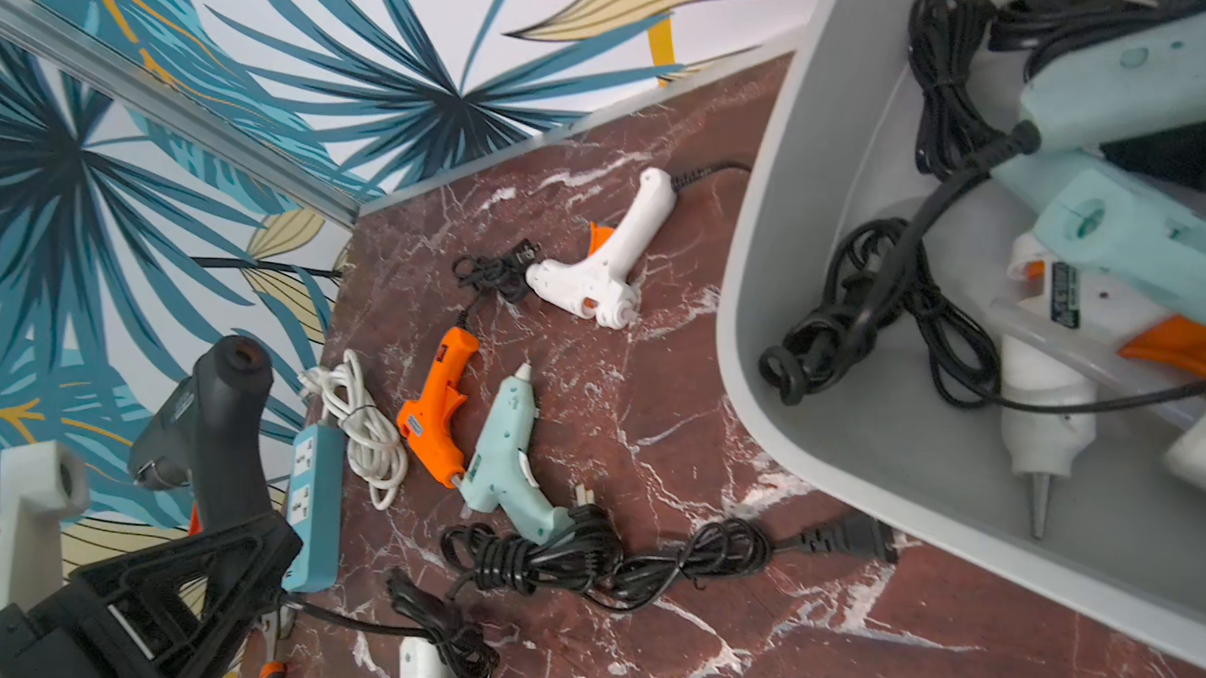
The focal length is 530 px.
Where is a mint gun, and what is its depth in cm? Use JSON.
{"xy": [508, 462], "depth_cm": 39.4}
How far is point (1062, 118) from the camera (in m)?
0.203
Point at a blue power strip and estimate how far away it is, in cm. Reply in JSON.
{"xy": [312, 502], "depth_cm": 53.9}
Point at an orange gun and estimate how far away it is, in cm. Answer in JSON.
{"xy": [439, 412], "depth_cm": 47.1}
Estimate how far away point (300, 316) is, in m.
0.728
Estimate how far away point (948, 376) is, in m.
0.255
